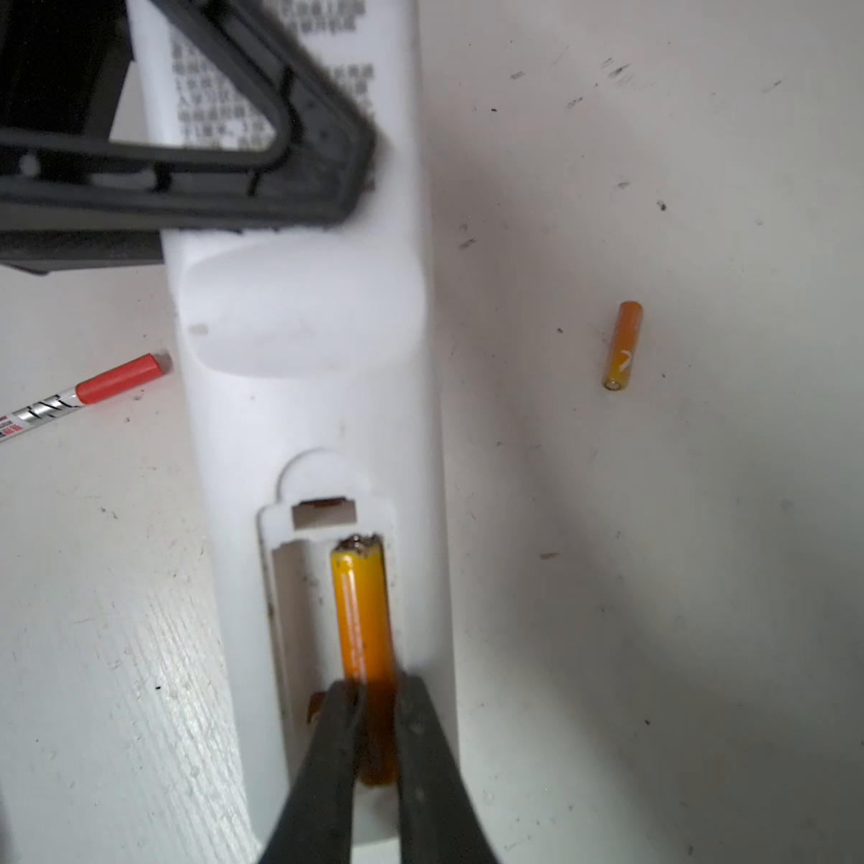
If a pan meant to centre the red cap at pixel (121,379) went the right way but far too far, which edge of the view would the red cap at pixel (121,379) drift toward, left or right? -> Right
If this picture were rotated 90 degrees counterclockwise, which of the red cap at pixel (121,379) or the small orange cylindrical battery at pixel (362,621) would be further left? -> The red cap
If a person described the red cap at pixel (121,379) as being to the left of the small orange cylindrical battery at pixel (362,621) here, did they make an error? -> No
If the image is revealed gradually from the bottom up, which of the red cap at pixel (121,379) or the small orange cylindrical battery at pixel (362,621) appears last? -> The red cap
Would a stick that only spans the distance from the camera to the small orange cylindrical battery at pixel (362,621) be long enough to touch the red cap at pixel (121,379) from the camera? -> No
